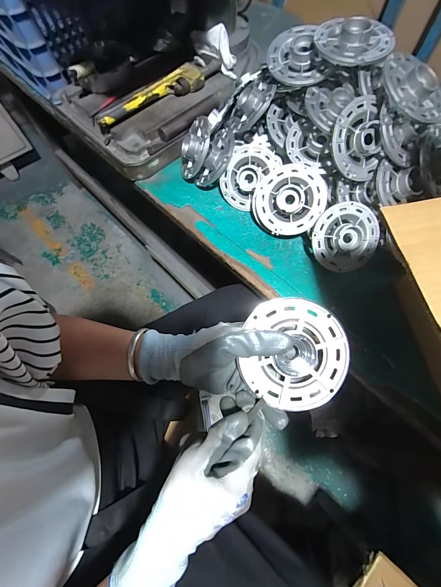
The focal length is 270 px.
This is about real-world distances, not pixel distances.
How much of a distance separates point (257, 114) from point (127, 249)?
3.314 feet

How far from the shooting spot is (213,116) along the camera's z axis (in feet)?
1.71

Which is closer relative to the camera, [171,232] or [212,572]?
[212,572]

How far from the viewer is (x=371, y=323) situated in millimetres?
416

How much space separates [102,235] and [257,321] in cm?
129.7

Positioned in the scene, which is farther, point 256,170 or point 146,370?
point 256,170

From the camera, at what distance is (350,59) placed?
375 mm

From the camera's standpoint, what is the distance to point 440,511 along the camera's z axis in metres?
0.93

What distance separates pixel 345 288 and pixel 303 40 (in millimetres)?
396

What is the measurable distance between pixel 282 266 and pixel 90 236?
1.20 m

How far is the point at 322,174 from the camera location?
17.25 inches

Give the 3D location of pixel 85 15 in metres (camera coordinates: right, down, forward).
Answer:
(-0.330, -0.680, 0.663)

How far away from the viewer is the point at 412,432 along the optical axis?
27.32 inches

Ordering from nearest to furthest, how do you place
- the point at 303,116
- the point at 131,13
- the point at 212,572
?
the point at 212,572, the point at 303,116, the point at 131,13

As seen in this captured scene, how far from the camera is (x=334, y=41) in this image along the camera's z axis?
395 millimetres

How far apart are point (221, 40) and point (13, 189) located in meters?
1.49

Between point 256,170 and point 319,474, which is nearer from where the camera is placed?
point 256,170

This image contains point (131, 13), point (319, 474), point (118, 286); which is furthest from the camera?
point (118, 286)

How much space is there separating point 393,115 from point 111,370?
518 millimetres

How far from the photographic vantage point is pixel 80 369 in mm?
307

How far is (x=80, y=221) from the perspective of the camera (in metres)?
1.40

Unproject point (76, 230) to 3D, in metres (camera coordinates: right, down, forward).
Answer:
(-0.733, -0.321, 1.377)

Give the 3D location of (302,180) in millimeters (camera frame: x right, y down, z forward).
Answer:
(133, -184, 441)
